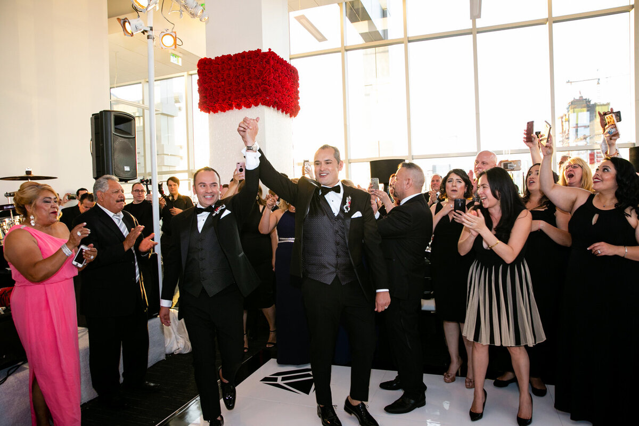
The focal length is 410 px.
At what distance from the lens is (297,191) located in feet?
9.07

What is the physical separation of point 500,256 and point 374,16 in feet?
28.3

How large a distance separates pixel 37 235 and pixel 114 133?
167 centimetres

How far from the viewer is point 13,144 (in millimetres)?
6531

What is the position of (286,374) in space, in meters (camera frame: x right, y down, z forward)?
(-0.30, 1.44, 3.67)

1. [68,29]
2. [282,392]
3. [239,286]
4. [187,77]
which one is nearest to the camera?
[239,286]

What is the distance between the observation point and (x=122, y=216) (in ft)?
10.4

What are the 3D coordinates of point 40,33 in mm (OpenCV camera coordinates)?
(-4759, -3059, 7012)

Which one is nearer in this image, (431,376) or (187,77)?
(431,376)

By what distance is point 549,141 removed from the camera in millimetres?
2785

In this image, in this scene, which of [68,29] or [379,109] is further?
[379,109]

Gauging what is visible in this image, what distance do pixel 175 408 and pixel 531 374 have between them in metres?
2.71

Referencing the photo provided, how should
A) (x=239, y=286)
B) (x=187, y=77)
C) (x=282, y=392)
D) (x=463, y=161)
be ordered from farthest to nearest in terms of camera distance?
(x=187, y=77) > (x=463, y=161) > (x=282, y=392) > (x=239, y=286)

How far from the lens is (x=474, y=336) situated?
8.75 ft

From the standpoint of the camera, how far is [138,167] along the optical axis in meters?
12.5

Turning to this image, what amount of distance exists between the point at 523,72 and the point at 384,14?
3397 millimetres

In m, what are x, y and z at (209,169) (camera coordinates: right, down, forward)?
(-0.75, -0.29, 2.78)

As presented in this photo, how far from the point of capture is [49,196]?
266 cm

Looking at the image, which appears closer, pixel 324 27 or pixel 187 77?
pixel 324 27

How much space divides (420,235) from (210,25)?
409 cm

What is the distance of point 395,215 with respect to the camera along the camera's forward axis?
113 inches

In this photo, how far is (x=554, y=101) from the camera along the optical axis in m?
8.65

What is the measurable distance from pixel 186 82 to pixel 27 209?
33.9ft
